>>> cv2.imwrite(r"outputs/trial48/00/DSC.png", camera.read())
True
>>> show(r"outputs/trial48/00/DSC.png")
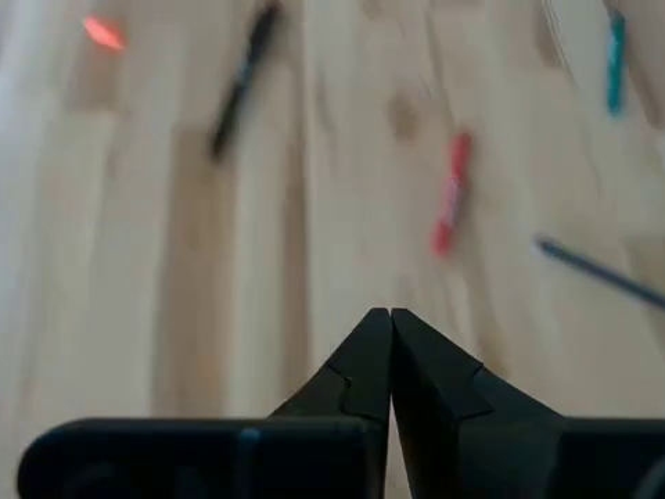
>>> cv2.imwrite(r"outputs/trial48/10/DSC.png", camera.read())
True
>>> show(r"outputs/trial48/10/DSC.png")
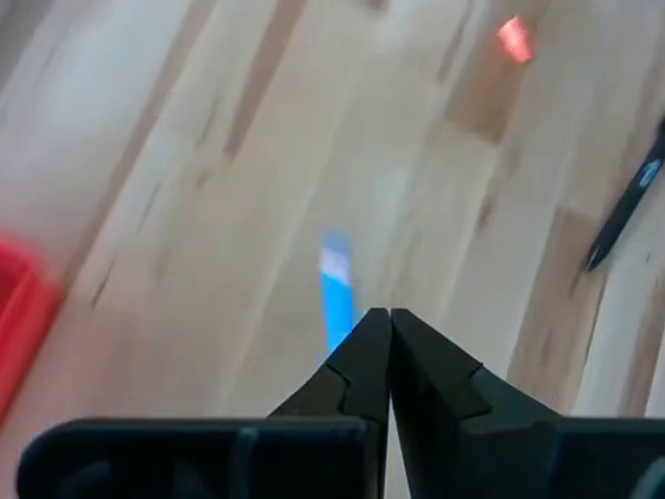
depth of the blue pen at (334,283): 23.6cm
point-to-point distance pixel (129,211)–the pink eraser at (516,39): 24.0cm
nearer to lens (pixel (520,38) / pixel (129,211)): Pixel (129,211)
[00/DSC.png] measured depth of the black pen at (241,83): 31.5cm
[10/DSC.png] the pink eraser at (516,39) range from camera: 26.5cm
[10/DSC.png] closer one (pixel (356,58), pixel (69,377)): Pixel (69,377)
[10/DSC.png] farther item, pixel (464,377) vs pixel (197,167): Pixel (197,167)
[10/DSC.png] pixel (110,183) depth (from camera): 22.9cm
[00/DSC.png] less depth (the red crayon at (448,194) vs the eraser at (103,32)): The red crayon
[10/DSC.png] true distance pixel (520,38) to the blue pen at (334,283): 18.6cm
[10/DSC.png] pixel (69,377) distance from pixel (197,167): 11.8cm
